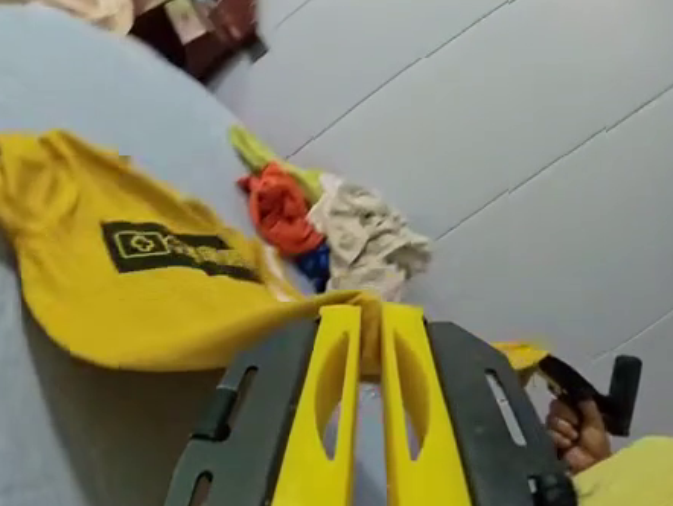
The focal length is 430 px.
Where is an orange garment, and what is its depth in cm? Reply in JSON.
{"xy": [279, 208], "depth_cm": 99.0}
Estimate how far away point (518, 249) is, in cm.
124.3
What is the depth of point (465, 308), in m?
1.312
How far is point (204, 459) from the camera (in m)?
0.076
